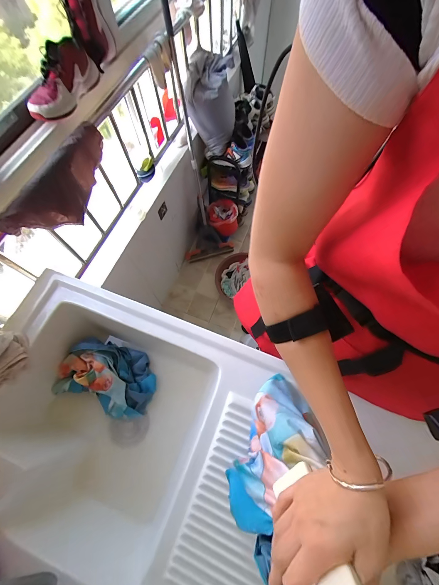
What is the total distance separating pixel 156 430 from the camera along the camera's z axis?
2.402ft

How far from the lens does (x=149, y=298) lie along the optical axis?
59.48 inches

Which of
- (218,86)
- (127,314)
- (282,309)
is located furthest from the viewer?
(218,86)

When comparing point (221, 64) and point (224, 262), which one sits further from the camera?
point (224, 262)

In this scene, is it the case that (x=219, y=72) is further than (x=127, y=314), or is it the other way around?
(x=219, y=72)

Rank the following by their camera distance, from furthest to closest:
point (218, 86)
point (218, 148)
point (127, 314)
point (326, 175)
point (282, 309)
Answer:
1. point (218, 148)
2. point (218, 86)
3. point (127, 314)
4. point (282, 309)
5. point (326, 175)

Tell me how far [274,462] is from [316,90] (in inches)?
16.25

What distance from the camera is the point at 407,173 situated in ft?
0.580

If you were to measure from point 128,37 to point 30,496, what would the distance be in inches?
46.74

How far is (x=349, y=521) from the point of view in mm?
217

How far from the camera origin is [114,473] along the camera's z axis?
646 millimetres

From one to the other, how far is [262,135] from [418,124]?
1.604 m

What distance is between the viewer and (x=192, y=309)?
5.611 feet

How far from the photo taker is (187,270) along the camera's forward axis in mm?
1794

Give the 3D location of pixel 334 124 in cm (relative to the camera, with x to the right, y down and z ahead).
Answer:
(9.0, -13.1, 19.8)

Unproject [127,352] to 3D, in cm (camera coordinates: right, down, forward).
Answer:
(-27.3, 17.7, 75.1)

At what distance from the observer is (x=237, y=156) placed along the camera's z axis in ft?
4.159

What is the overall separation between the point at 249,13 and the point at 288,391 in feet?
5.778

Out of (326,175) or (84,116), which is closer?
(326,175)

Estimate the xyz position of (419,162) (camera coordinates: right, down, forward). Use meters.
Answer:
(0.129, -0.084, 0.164)

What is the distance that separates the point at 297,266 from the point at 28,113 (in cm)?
82.6

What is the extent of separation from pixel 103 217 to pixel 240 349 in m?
0.764

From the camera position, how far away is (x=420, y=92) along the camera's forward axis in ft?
0.464
